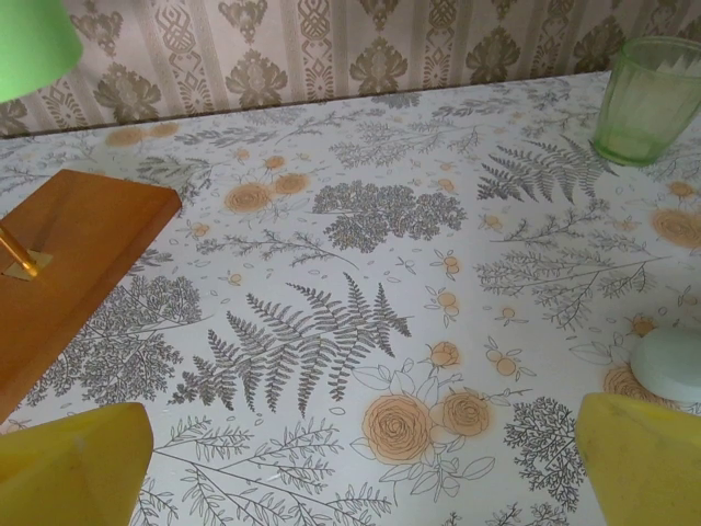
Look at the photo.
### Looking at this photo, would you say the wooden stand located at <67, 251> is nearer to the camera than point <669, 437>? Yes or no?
no

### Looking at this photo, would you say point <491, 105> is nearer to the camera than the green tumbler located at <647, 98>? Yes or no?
no

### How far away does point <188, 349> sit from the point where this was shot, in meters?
That's 0.283 m.

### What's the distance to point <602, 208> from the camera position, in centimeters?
36.7 cm or so.

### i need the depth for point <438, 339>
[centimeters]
I'd say 28.4 cm.

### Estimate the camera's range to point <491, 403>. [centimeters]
25.4 cm from the camera.

